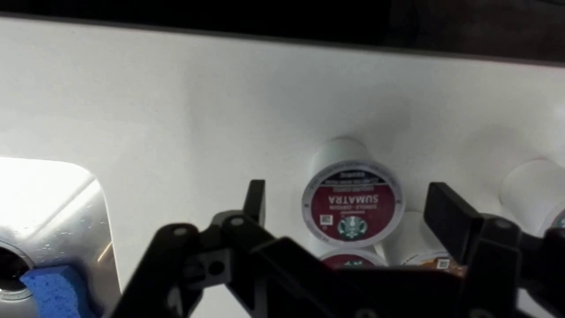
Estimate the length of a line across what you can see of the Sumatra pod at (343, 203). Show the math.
Real size ≈ 4.9 cm
Opposite edges: (314, 235), (380, 163)
Size in pixels = √((380 − 314)² + (235 − 163)²) = 98 px
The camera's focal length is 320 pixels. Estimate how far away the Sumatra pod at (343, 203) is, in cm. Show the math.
Depth = focal length × real size ÷ size in pixels = 320 × 4.9 ÷ 98 = 16.0 cm
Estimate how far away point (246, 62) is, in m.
0.173
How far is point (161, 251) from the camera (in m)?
0.099
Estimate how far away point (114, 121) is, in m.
0.187
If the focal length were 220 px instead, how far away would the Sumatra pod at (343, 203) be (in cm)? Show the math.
Depth = focal length × real size ÷ size in pixels = 220 × 4.9 ÷ 98 = 11.0 cm
